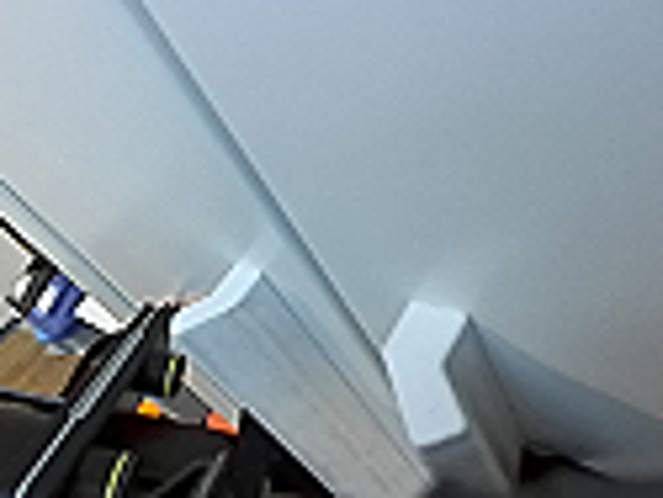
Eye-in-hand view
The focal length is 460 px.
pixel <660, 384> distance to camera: 7.9 cm
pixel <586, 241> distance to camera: 6.7 cm
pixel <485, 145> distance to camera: 6.5 cm
